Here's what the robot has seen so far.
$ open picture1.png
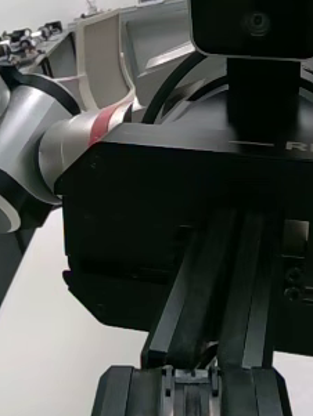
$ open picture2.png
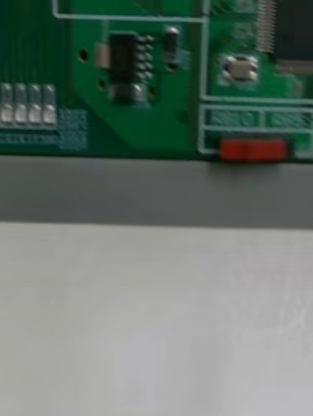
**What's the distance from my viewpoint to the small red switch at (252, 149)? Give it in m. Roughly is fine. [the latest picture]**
roughly 0.07 metres

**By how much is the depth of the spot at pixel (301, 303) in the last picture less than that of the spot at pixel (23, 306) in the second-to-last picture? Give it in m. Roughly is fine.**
0.63 metres

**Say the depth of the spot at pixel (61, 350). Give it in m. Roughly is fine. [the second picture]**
roughly 0.27 metres

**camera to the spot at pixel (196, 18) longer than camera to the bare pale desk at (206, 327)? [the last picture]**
no

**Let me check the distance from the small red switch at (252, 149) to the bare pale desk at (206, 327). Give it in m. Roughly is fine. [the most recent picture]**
roughly 0.20 metres

